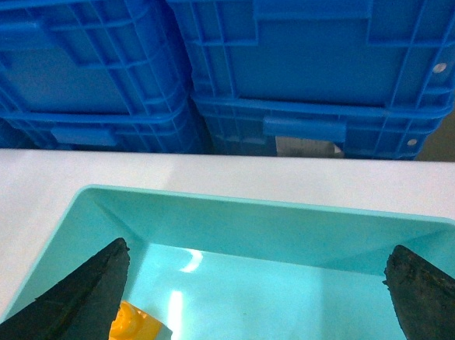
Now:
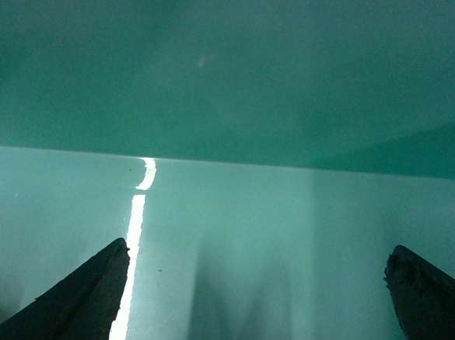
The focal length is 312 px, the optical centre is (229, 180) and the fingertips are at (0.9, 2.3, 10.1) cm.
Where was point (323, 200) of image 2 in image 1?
[327, 284]
